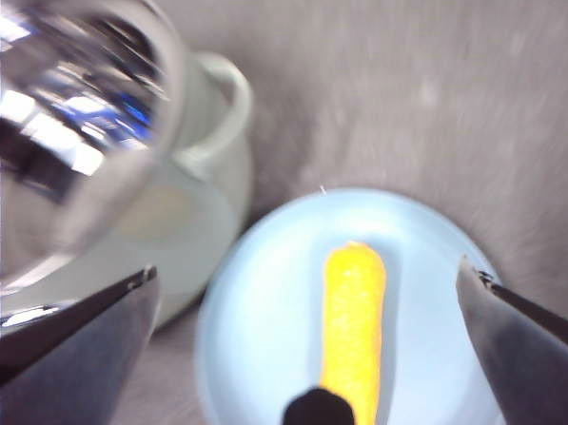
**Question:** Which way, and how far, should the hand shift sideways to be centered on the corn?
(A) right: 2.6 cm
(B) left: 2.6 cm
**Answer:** (A) right: 2.6 cm

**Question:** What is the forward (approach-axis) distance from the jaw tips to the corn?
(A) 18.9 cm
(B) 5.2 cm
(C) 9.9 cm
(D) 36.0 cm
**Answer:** (C) 9.9 cm

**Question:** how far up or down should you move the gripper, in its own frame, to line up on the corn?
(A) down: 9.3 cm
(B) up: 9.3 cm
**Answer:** (A) down: 9.3 cm

